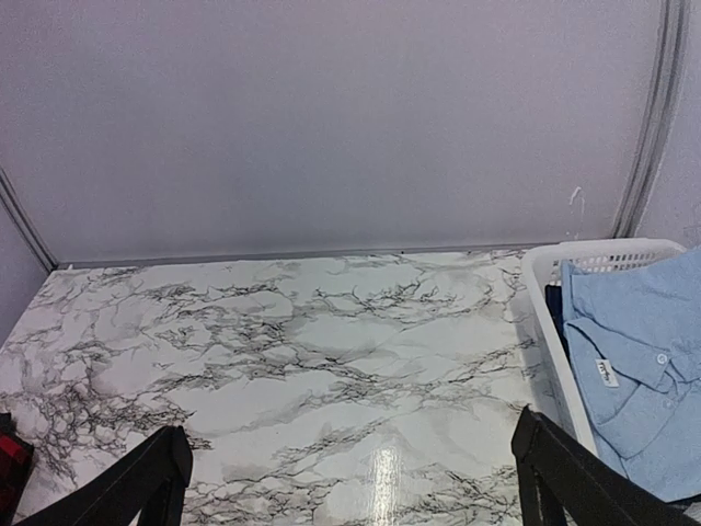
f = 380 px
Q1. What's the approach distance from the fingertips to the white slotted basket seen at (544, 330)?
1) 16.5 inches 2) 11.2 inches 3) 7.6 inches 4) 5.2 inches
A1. 3) 7.6 inches

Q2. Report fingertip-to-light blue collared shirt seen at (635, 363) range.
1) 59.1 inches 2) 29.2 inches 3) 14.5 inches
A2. 3) 14.5 inches

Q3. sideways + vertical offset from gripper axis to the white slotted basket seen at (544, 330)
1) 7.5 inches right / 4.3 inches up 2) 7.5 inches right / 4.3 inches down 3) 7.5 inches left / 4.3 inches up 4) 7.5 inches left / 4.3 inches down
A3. 2) 7.5 inches right / 4.3 inches down

